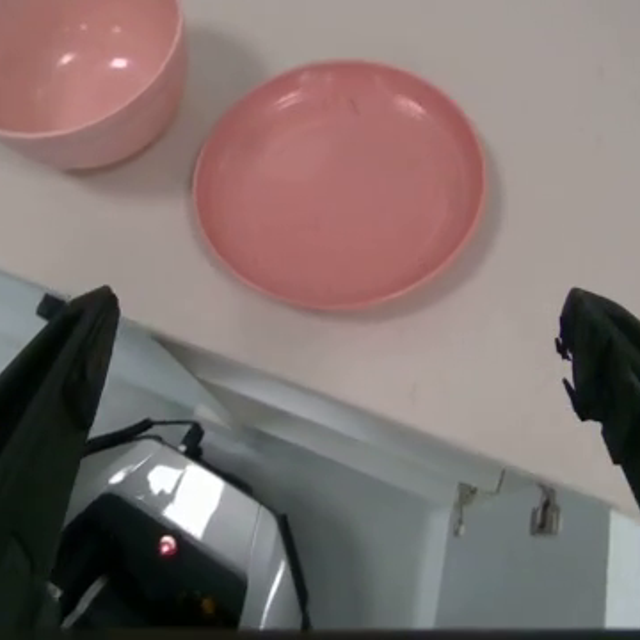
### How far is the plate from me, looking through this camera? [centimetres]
About 36 cm

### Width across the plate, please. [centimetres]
About 17 cm

